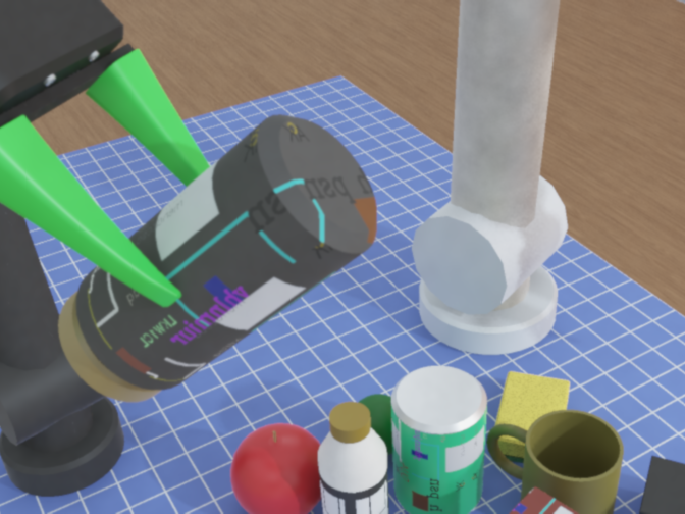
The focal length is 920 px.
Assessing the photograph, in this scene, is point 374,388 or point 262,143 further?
point 374,388

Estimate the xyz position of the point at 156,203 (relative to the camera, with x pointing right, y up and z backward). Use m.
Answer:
(-0.234, 0.067, -1.174)

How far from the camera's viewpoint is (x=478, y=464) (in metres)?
0.725

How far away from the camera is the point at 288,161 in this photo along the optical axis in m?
0.351

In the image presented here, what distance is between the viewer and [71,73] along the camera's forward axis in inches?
15.57

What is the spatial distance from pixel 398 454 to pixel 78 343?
0.372 meters

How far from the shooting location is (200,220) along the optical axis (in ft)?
1.199

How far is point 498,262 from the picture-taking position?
83.4cm

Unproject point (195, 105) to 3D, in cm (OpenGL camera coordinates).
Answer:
(-45.2, 46.6, -286.4)

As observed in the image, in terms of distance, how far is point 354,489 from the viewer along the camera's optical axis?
68.0 centimetres

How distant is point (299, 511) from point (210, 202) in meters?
0.427

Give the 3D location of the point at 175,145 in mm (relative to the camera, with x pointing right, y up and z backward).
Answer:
(-76, 51, -423)

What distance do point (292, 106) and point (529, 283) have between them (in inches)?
22.76

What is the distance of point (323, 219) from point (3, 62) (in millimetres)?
129

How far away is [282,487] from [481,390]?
0.171 metres

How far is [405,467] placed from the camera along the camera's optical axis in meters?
0.724

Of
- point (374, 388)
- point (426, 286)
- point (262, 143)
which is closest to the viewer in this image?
point (262, 143)

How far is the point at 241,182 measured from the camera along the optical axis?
354 millimetres

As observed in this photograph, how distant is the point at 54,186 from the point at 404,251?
0.732m

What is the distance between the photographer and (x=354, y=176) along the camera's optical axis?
0.384m

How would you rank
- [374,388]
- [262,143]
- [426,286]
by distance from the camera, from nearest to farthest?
[262,143]
[374,388]
[426,286]
